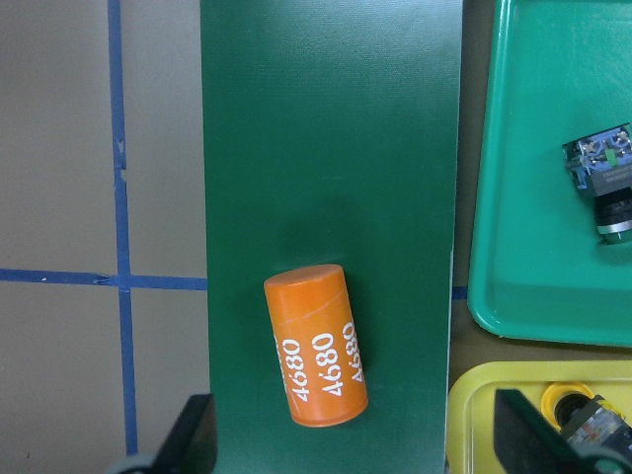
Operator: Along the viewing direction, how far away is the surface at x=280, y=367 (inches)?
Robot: 10.2in.
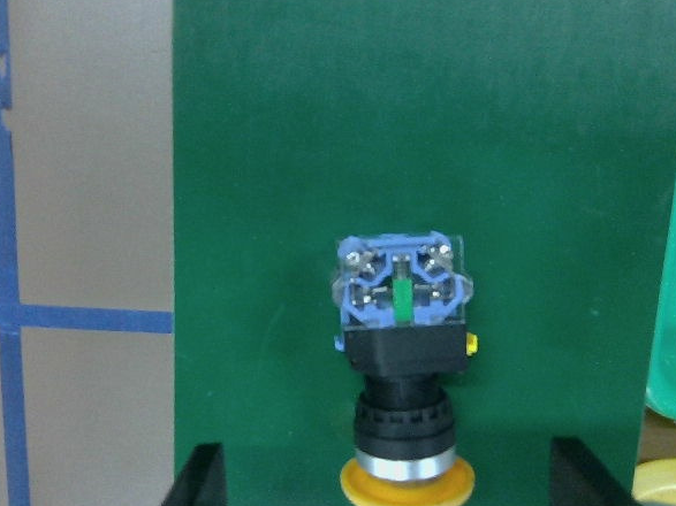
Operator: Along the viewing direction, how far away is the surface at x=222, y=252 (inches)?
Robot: 6.3in.
